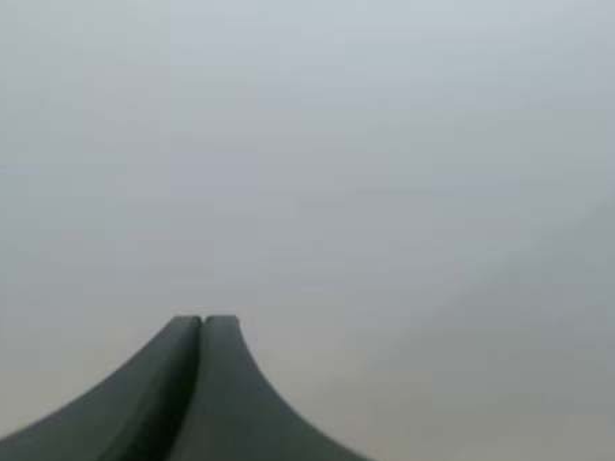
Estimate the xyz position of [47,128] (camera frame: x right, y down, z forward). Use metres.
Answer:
(-0.241, -0.094, 0.470)

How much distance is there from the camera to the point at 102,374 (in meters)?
0.518

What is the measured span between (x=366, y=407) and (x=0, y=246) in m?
0.392

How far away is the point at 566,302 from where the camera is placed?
535 mm

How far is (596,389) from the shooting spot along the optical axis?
55.2 centimetres

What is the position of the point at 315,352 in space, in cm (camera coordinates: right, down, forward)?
(0.7, 12.0, 52.8)

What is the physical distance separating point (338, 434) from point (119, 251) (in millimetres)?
285

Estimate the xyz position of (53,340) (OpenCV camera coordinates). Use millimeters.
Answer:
(-251, 109, 508)

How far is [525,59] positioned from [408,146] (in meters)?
0.130

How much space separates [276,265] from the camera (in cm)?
51.0

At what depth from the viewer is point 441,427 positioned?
1.803 ft

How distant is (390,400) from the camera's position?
1.776 feet

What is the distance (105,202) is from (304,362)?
0.811 ft

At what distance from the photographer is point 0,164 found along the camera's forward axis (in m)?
0.473

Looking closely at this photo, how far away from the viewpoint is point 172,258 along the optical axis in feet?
1.646

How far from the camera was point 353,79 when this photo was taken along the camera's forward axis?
0.483 metres

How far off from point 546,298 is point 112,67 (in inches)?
18.29

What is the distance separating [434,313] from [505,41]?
0.260 metres

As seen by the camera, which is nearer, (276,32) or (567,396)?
(276,32)
